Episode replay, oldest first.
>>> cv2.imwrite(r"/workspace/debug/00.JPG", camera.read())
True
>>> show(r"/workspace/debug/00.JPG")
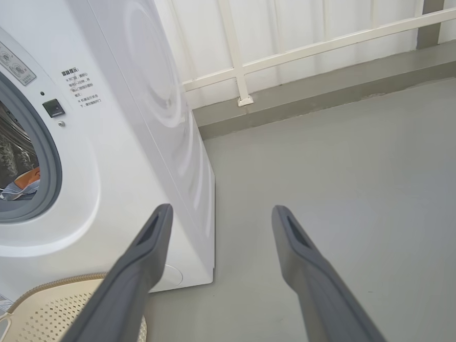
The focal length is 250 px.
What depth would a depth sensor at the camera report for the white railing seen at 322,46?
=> 1030 mm
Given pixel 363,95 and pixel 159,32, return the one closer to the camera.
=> pixel 159,32
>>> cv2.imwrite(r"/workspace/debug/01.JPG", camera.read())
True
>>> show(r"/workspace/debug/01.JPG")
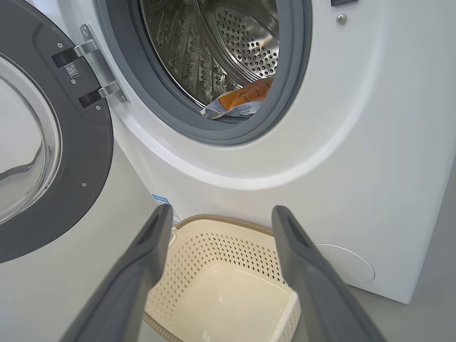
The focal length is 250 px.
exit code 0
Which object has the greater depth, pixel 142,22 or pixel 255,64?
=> pixel 255,64
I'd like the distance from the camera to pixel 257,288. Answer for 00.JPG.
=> 505 mm
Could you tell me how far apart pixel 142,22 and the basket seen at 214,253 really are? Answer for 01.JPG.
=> 475 mm
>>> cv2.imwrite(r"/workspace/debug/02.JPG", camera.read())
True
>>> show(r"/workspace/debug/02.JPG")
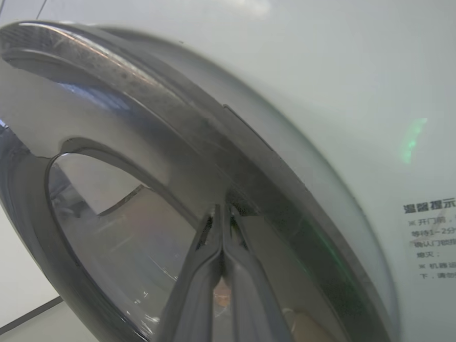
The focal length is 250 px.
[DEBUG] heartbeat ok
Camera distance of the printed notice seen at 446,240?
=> 105 mm
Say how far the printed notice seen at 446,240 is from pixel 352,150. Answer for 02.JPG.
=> 53 mm
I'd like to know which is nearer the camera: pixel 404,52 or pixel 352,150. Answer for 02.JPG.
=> pixel 404,52
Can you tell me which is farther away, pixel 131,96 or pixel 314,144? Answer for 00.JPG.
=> pixel 314,144
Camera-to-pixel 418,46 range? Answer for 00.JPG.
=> 1104 mm
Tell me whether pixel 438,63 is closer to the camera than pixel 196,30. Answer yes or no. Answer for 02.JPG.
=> yes
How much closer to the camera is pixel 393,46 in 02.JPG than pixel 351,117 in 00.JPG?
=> 840 mm
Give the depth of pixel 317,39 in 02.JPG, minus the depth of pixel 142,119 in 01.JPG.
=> -385 mm
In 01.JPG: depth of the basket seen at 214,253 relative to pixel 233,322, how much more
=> 95 mm
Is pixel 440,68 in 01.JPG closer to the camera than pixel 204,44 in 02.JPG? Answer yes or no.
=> no
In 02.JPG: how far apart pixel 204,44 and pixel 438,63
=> 93 mm
